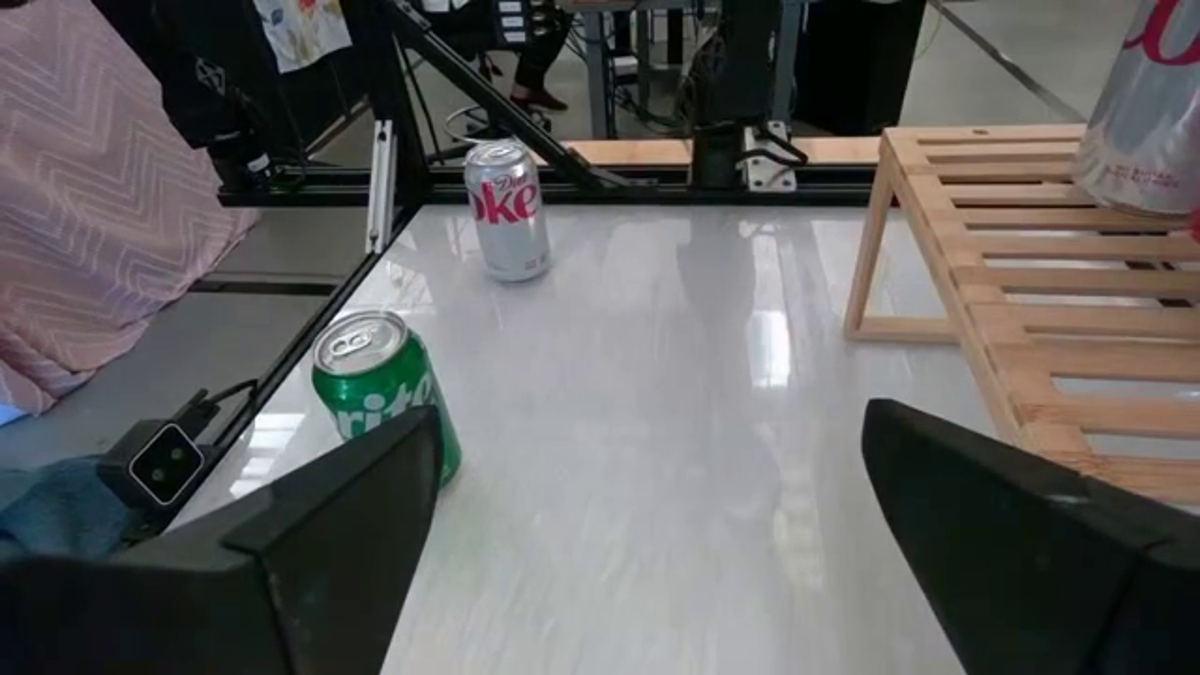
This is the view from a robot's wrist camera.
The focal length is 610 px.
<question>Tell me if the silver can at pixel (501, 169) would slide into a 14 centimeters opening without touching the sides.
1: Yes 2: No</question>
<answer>1: Yes</answer>
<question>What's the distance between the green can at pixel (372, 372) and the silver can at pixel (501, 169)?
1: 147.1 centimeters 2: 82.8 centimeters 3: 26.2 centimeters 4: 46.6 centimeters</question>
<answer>3: 26.2 centimeters</answer>
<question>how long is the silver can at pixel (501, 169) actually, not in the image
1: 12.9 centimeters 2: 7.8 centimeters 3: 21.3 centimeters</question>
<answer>1: 12.9 centimeters</answer>
